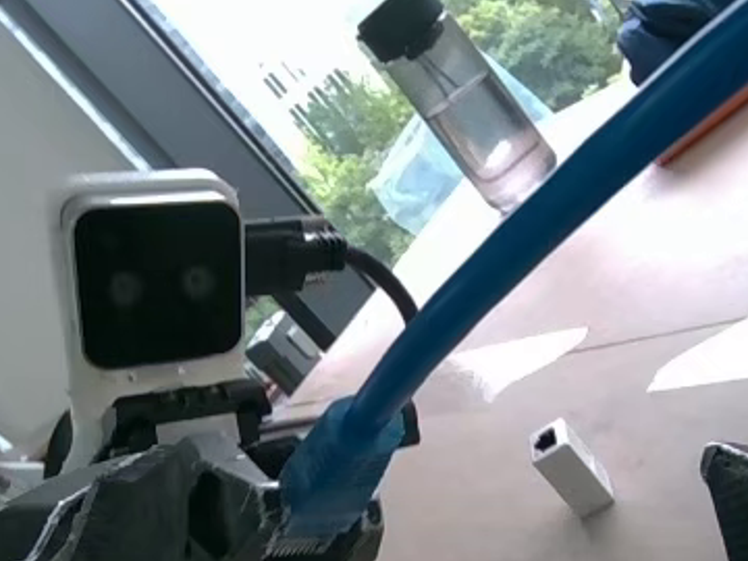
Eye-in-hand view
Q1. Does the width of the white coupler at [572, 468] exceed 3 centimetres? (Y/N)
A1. N

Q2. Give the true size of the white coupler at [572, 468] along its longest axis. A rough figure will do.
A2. 4 centimetres

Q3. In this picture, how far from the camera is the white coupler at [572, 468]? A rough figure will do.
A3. 31 centimetres

